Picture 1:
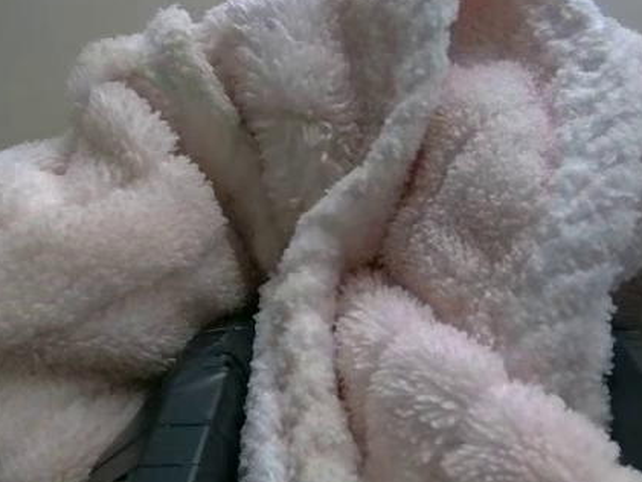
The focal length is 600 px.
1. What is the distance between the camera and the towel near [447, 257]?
69 millimetres
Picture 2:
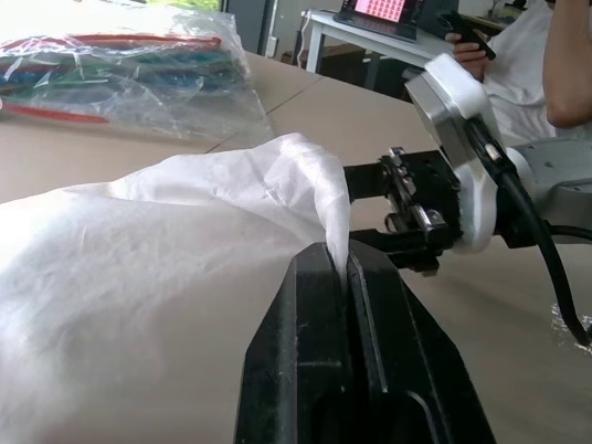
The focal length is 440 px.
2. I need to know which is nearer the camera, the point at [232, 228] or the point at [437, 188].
The point at [232, 228]
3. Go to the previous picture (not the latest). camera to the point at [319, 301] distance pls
71 millimetres
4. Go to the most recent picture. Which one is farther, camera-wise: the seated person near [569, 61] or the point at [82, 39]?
The seated person near [569, 61]
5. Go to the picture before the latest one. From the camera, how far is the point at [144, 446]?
62 millimetres
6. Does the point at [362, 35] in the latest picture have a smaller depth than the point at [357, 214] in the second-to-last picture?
No
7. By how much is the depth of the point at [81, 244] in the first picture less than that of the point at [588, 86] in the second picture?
791 millimetres
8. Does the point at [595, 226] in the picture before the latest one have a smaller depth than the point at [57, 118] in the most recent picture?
Yes
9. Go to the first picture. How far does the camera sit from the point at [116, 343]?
73 millimetres
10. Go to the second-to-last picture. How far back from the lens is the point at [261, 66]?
79 millimetres
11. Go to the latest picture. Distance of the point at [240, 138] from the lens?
419 millimetres
